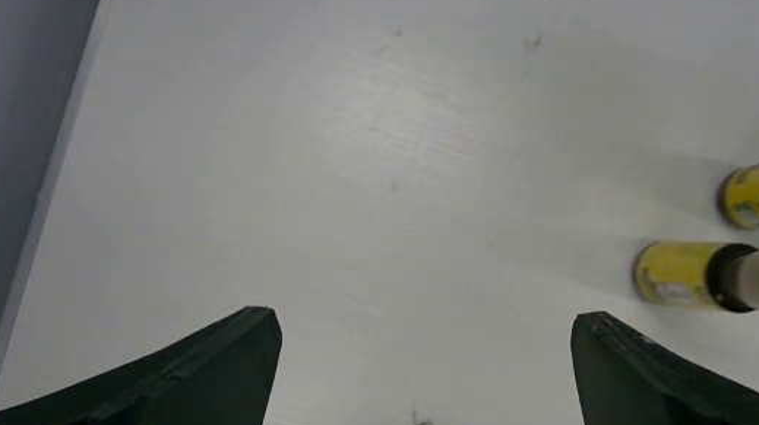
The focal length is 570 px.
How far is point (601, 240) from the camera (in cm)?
39.0
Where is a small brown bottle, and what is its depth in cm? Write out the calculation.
Pixel: (731, 276)
Edges: (731, 311), (732, 244)
Span in the image = √((732 − 731)² + (311 − 244)²) = 67 px
Real span ≈ 3.4 cm
Depth = focal length × real span / span in the image = 570 × 3.4 / 67 = 28.9 cm
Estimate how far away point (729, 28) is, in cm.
39.7
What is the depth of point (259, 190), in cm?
38.2
